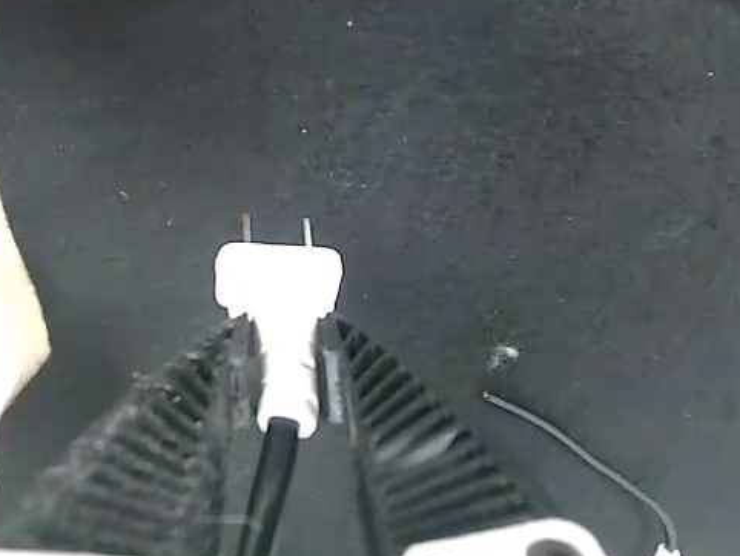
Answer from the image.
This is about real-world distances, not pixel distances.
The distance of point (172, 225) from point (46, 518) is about 0.14 m.
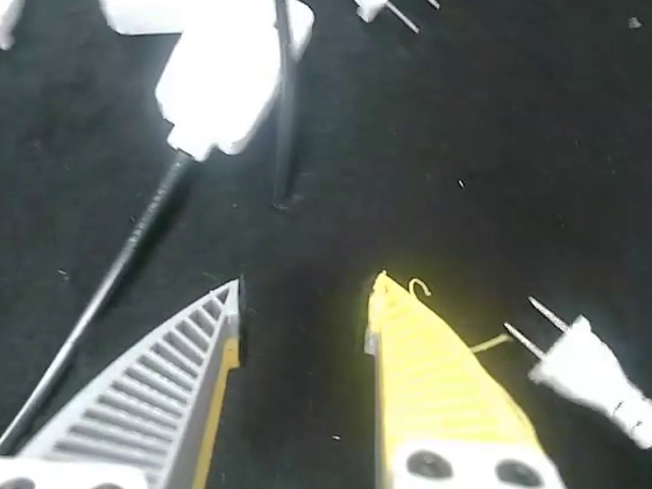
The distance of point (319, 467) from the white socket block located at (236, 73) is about 0.12 m.
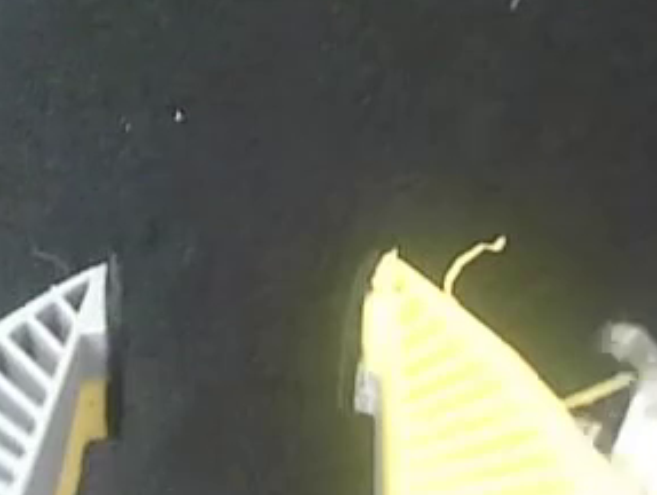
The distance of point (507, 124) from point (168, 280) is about 0.08 m.
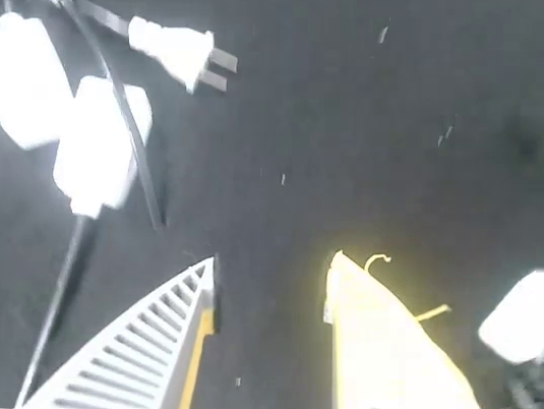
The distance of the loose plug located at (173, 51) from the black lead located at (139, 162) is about 0.06 m.
